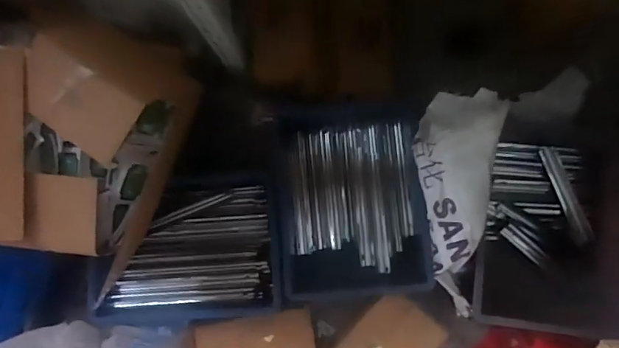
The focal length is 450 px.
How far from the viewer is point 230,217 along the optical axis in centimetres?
103.3

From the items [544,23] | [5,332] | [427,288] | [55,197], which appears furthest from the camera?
[544,23]

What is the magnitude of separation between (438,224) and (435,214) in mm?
20

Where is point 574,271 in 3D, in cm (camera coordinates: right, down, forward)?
(59.6, 22.0, 101.8)

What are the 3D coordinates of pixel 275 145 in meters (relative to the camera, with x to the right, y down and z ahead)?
(-0.079, -0.065, 1.039)

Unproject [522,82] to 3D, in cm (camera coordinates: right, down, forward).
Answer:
(53.9, -23.2, 114.5)

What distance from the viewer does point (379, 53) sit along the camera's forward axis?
3.516ft

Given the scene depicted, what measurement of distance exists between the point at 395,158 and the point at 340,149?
129 millimetres

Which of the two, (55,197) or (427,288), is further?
(427,288)

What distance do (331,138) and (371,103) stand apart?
128 mm

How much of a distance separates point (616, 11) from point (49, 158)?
50.56 inches

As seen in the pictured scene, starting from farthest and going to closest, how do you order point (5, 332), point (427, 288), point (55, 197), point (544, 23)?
point (544, 23)
point (5, 332)
point (427, 288)
point (55, 197)

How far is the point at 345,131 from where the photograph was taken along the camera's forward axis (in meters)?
1.057

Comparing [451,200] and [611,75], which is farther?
[611,75]

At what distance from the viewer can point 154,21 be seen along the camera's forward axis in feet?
3.286

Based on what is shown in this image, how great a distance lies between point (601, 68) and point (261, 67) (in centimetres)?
85.5

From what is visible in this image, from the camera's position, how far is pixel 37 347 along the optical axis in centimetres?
87.0

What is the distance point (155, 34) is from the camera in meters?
1.007

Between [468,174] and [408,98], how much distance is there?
0.312m

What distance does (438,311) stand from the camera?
2.966 ft

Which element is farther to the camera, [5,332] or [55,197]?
[5,332]

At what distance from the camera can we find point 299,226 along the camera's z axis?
1036 millimetres

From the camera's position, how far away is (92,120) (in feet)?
2.674
